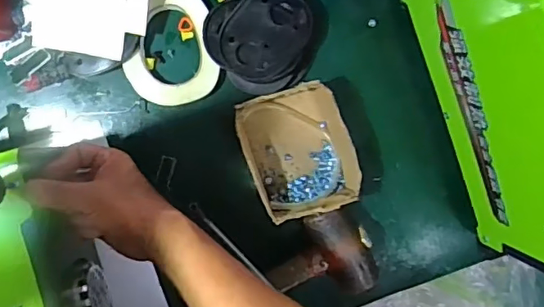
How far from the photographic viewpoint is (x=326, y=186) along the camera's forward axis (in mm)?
593

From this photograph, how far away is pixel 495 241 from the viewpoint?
0.553 metres

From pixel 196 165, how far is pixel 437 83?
0.908 feet

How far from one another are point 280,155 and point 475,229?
0.235 meters

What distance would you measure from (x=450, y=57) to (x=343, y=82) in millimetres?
130

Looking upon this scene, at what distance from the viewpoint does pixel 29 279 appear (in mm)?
449

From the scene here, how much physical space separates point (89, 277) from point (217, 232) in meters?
0.148

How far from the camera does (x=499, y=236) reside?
53.5 cm

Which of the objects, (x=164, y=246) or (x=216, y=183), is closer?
(x=164, y=246)

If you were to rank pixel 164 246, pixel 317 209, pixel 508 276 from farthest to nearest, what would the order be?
pixel 508 276 → pixel 317 209 → pixel 164 246

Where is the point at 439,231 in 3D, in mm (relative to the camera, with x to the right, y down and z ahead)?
(194, 90, 609)

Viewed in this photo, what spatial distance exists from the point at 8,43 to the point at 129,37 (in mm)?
140

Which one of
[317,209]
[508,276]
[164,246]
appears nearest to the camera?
[164,246]

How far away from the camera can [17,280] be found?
0.449 meters

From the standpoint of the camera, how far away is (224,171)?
592mm

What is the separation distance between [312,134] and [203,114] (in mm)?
126

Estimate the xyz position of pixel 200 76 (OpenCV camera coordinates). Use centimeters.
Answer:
(-8.0, -8.6, 58.2)

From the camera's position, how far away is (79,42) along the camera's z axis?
565mm

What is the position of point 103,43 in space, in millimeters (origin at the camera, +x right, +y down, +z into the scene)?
(-184, -119, 564)

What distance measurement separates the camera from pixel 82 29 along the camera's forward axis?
559mm

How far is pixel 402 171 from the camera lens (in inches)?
23.82

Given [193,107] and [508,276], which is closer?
[193,107]
